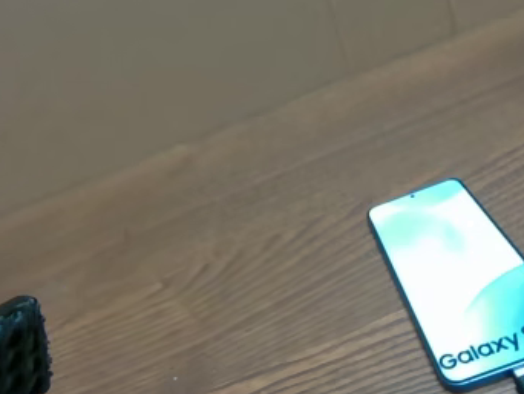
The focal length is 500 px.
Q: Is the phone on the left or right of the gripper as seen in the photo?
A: right
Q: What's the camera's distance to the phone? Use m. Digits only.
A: 0.275
